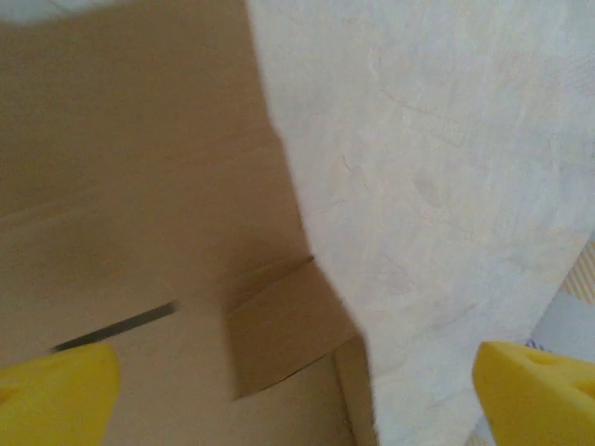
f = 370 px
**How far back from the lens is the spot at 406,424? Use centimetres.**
36.2

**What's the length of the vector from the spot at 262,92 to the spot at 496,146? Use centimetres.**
19.4

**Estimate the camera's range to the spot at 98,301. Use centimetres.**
13.1

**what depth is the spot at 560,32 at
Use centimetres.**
24.5

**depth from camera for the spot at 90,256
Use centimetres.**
12.4

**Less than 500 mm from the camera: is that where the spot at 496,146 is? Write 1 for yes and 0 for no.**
1

